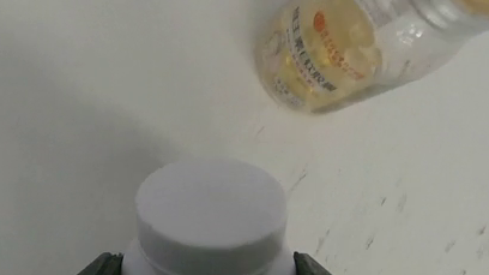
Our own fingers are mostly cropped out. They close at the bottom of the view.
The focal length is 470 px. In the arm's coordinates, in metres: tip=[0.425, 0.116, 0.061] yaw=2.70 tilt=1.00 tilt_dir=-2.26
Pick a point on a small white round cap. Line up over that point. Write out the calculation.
Small white round cap: pixel (211, 214)
Spot straight below the gripper: (210, 263)
Gap right in the image ≈ -0.014 m
Gap up in the image ≈ 0.013 m
Image right, in the arm's axes = (cos(yaw), sin(yaw)) = (cos(2.70), sin(2.70)) = (-0.904, 0.427)
Image up, in the arm's axes = (-sin(yaw), cos(yaw)) = (-0.427, -0.904)
Move = gap right * image right + gap up * image up = -0.014 * (-0.904, 0.427) + 0.013 * (-0.427, -0.904) = (0.007, -0.018) m
Goal = tip + move = (0.425, 0.116) + (0.007, -0.018) = (0.432, 0.098) m
Distance to move = sqrt(0.007^2 + (-0.018)^2) = 0.019 m
Lined up before the move (within 0.02 m)? 0.019 < 0.02, so yes
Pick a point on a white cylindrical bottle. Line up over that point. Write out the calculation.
White cylindrical bottle: pixel (207, 267)
Spot straight below the gripper: (210, 263)
Gap right in the image ≈ -0.016 m
Gap up in the image ≈ 0.001 m
Image right, in the arm's axes = (cos(yaw), sin(yaw)) = (cos(2.70), sin(2.70)) = (-0.904, 0.427)
Image up, in the arm's axes = (-sin(yaw), cos(yaw)) = (-0.427, -0.904)
Move = gap right * image right + gap up * image up = -0.016 * (-0.904, 0.427) + 0.001 * (-0.427, -0.904) = (0.014, -0.008) m
Goal = tip + move = (0.425, 0.116) + (0.014, -0.008) = (0.439, 0.108) m
Distance to move = sqrt(0.014^2 + (-0.008)^2) = 0.016 m
Lined up before the move (within 0.02 m)? 0.016 < 0.02, so yes
